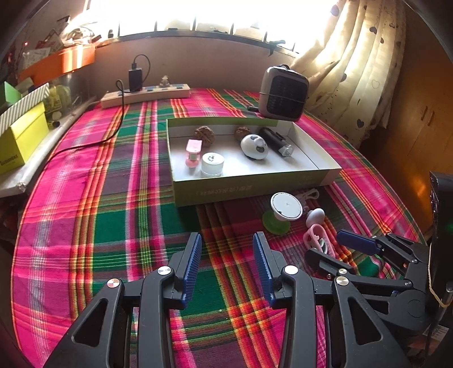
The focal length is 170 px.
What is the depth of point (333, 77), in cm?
52.6
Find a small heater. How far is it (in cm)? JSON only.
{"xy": [283, 92], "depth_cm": 33.9}
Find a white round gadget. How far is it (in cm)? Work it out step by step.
Position in the image: (213, 161)
Edge pixels: (201, 162), (223, 166)
Apparent size = √((223 - 201)² + (166 - 162)²) = 22 px
Real size ≈ 2.6 cm
Distance = focal length × real size / apparent size = 170 × 2.6 / 22 = 20.1 cm
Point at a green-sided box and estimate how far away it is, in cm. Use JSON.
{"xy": [310, 171], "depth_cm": 19.9}
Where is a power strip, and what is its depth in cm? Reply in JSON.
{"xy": [177, 91], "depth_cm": 40.0}
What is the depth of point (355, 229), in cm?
19.4
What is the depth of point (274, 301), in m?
0.064
